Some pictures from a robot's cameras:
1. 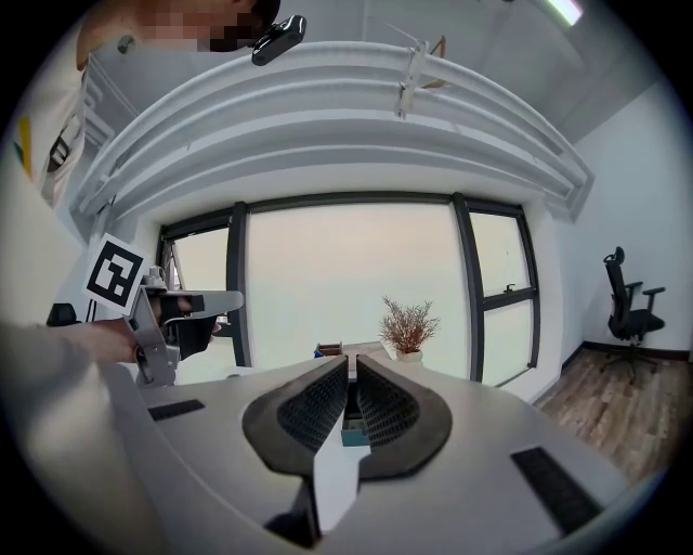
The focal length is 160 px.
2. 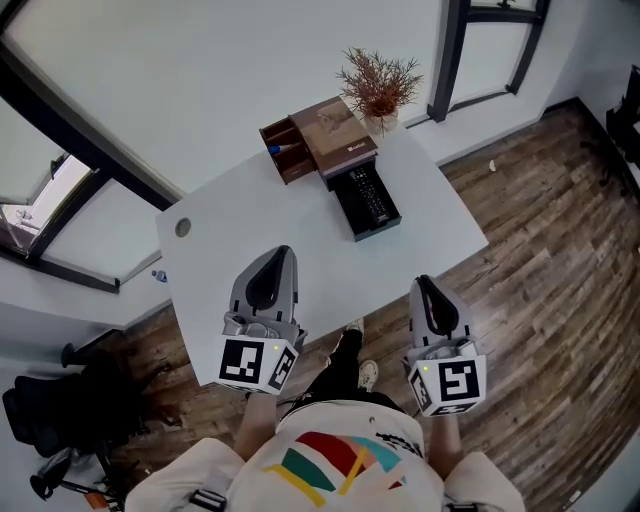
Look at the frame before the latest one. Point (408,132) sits 79.0cm from the camera.
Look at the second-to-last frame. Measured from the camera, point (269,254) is 105.6cm away.
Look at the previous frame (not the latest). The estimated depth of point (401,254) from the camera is 108.6cm.
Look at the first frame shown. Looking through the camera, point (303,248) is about 106.9cm away.
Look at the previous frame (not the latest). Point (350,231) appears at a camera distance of 109.4cm.
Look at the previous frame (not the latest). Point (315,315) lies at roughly 101.9cm from the camera.
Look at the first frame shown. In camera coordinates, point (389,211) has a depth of 112.4cm.
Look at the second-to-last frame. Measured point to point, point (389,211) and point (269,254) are 90.0cm apart.
